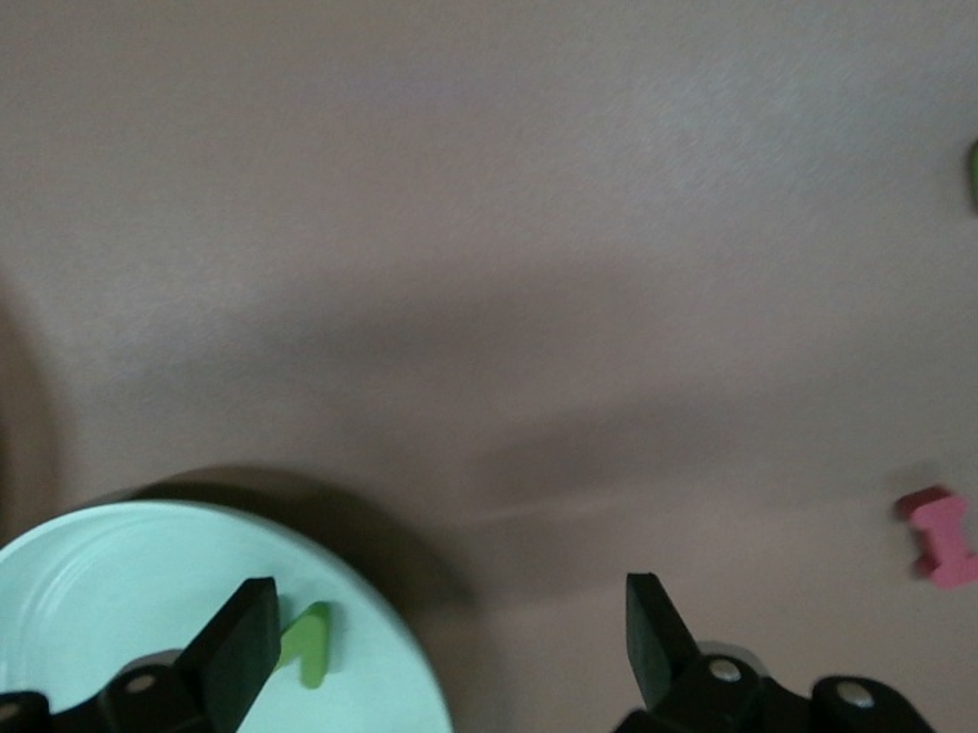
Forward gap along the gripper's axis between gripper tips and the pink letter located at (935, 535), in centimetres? About 2.9 cm.
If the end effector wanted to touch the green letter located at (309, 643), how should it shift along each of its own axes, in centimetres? Left by 5.7 cm, down by 5.0 cm and forward by 5.2 cm.
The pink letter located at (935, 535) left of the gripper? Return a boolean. False
